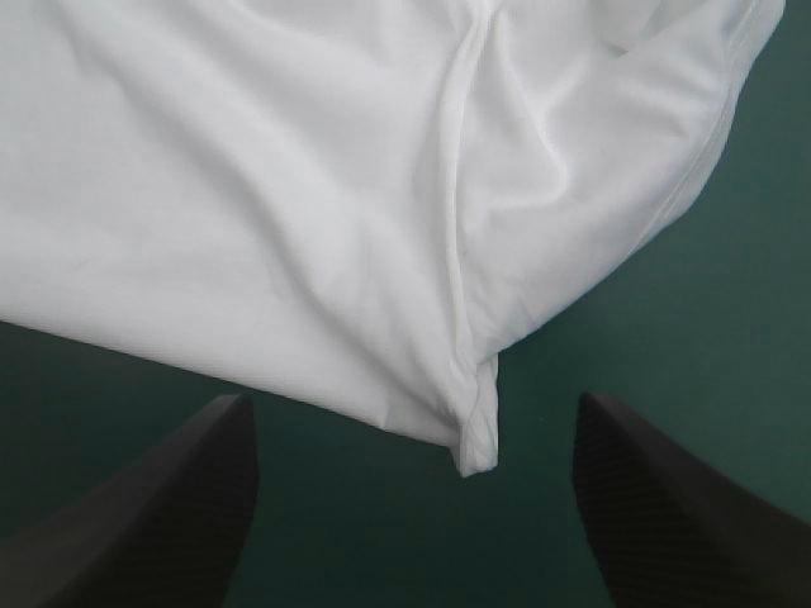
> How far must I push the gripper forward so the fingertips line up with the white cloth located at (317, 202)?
roughly 17.8 centimeters
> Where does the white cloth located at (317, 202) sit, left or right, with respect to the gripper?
left
